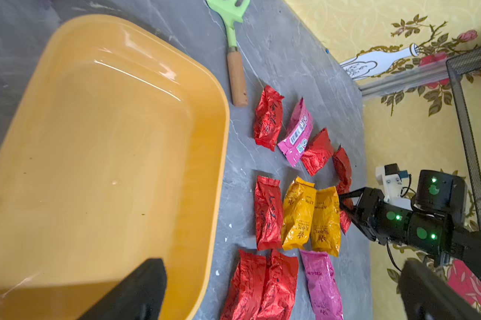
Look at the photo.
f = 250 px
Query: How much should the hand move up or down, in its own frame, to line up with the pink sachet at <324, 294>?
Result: Down by 33.8 centimeters.
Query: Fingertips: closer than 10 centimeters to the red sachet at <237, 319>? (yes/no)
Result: No.
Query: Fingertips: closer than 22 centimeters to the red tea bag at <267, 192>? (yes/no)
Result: No.
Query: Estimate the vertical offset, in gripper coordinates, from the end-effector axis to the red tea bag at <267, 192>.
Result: Down by 16.2 centimeters.
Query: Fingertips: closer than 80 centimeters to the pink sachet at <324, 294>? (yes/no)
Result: Yes.
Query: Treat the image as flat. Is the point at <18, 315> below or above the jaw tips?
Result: Below.
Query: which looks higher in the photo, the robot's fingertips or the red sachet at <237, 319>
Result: The robot's fingertips.
